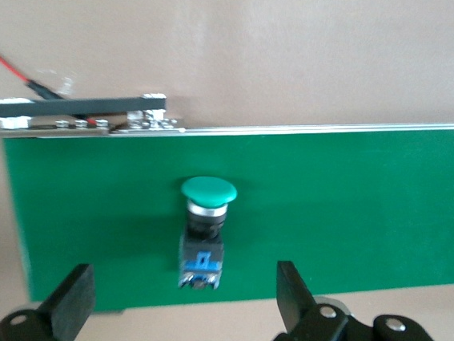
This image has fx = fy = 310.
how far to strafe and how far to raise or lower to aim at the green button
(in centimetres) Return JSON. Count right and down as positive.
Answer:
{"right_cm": 1.2, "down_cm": -2.8}
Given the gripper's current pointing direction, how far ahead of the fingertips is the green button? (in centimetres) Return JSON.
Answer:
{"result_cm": 6.3}
